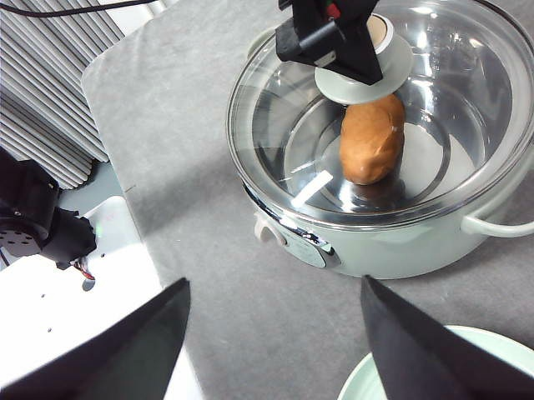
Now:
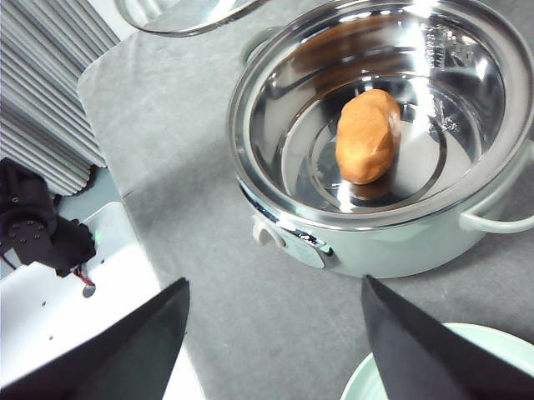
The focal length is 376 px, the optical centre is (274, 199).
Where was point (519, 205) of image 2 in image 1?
[521, 209]
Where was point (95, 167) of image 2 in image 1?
[97, 162]
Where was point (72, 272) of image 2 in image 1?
[72, 266]
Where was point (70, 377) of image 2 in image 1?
on the gripper
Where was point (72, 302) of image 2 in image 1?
[71, 295]
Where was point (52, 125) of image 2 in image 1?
[55, 118]
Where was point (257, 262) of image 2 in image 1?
[257, 259]
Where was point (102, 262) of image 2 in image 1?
[102, 255]
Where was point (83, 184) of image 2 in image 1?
[84, 178]
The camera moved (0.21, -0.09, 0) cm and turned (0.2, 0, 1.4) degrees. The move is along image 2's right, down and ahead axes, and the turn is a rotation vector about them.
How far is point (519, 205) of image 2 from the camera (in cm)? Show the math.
Match in image 1: (521, 209)
Lens distortion: small
Without the rotation = (521, 209) rotated by (-0.2, 0, -1.4) degrees = (521, 204)
Shift in x = 521 - 519 = 2 px, too small to triangulate
Depth by eye ≈ 35.8 cm
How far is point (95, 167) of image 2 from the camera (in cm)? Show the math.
Match in image 1: (97, 162)
Lens distortion: small
Without the rotation = (97, 162) rotated by (-0.2, 0, -1.4) degrees = (96, 168)
Shift in x = 96 - 95 = 1 px, too small to triangulate
Depth by eye ≈ 161.2 cm
